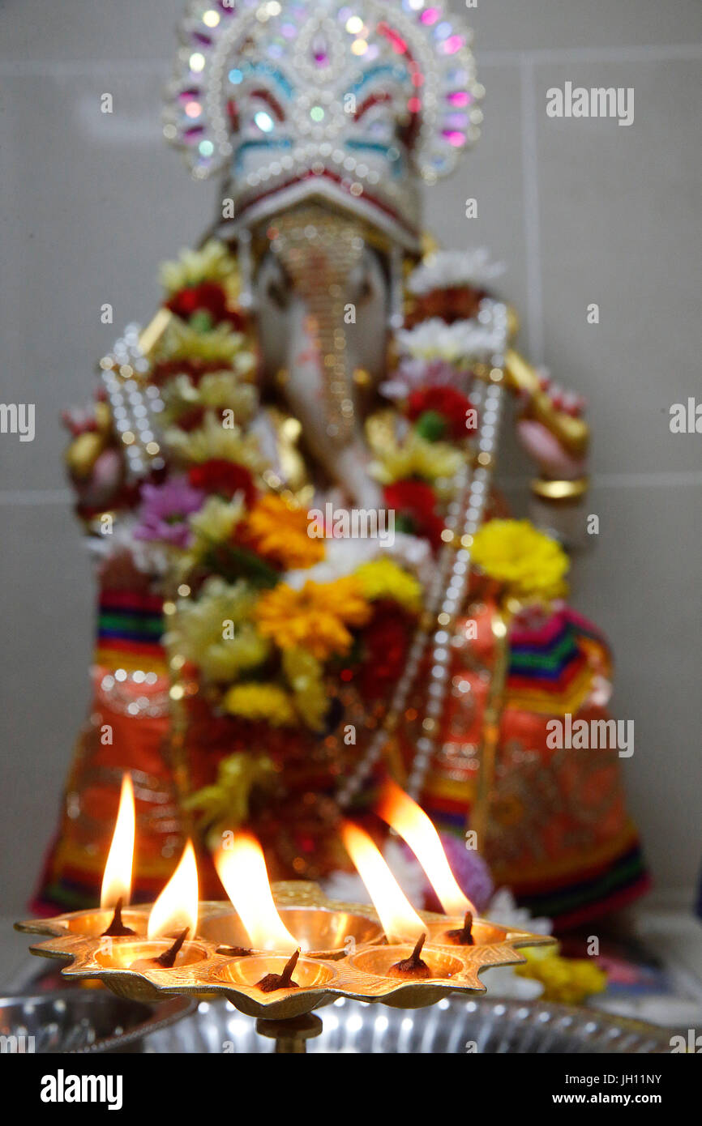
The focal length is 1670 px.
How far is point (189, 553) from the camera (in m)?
1.016
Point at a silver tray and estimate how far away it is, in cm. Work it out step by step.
Location: (424, 1028)
Edges: (144, 1042), (667, 1033)
Span in pixels = sqrt((667 - 144)^2 + (1042 - 1033)^2) = 523 px
Actual span ≈ 20.6 cm
Distance from the camera = focal length * actual span / span in pixels = 1670 * 20.6 / 523 = 65.8 cm
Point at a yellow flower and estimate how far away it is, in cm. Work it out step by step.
Location: (314, 616)
Edges: (257, 620), (370, 611)
Span in pixels = sqrt((370 - 257)^2 + (620 - 611)^2) = 113 px
Actual span ≈ 6.6 cm
Distance from the camera = focal length * actual span / span in pixels = 1670 * 6.6 / 113 = 97.5 cm
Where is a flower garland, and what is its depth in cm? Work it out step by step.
Location: (263, 536)
Edges: (219, 245), (323, 729)
Span in pixels = sqrt((323 - 219)^2 + (729 - 245)^2) = 495 px
Actual span ≈ 30.0 cm
Distance from the camera = focal length * actual span / span in pixels = 1670 * 30.0 / 495 = 101.2 cm
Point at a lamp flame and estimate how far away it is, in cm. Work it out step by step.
Location: (121, 851)
Edges: (113, 906), (130, 775)
Span in pixels = sqrt((130 - 113)^2 + (906 - 775)^2) = 132 px
Actual span ≈ 4.5 cm
Distance from the camera = focal length * actual span / span in pixels = 1670 * 4.5 / 132 = 56.9 cm
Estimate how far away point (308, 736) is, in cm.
100.3
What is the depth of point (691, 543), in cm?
101.7
